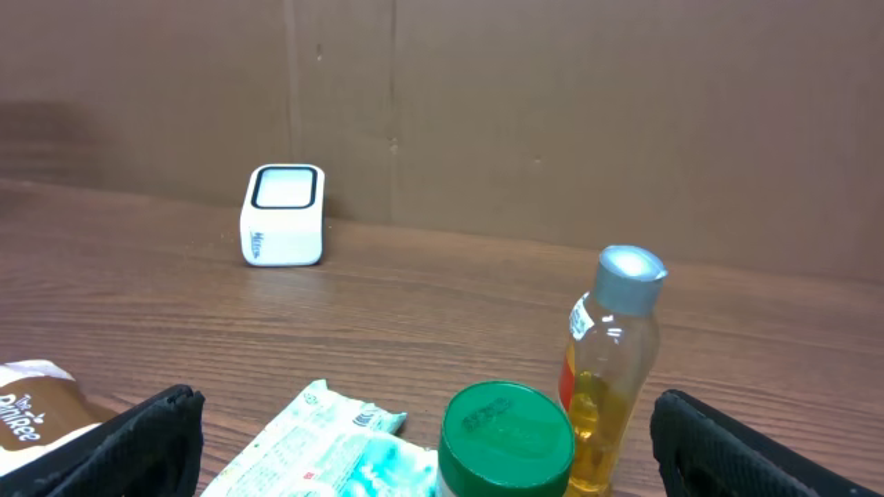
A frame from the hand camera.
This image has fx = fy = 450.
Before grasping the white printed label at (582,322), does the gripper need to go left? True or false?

false

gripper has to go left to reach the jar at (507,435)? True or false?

false

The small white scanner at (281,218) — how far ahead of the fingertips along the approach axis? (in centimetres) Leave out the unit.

39.5

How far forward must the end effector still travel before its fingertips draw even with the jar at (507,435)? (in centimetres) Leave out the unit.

8.2

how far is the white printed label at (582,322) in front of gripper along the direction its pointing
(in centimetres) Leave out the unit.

12.1

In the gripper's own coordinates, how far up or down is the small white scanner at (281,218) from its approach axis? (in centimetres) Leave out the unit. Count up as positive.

-10.8

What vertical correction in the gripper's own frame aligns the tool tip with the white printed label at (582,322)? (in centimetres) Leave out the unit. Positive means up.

-5.9

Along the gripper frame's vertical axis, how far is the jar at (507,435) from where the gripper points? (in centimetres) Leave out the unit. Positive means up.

-9.6

